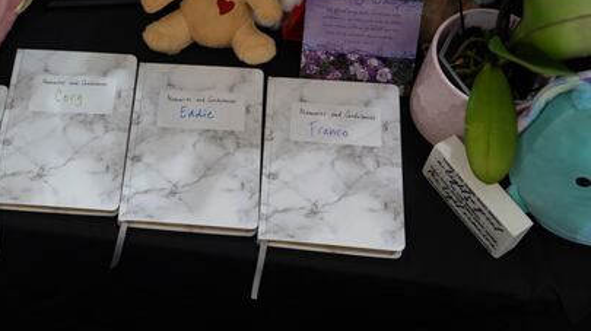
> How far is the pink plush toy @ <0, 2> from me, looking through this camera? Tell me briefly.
1.62 m or so.
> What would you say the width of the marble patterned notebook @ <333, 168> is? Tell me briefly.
0.16 m wide.
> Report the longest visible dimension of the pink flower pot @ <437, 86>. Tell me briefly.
Probably 0.16 m.
